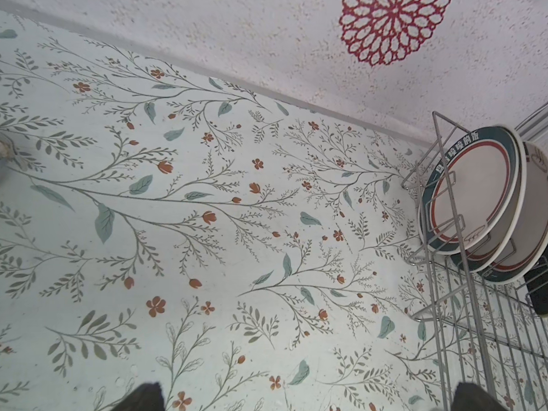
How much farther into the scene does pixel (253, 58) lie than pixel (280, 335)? Estimated 20.8 centimetres.
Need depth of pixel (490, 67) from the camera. 55.3 centimetres from the camera.
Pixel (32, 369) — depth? Close to 23.8 centimetres.
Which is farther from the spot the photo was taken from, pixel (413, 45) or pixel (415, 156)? Pixel (415, 156) is further.
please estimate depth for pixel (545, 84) The camera is 58.8 centimetres from pixel (545, 84).
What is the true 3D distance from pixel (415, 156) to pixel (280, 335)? I get 45.2 centimetres.
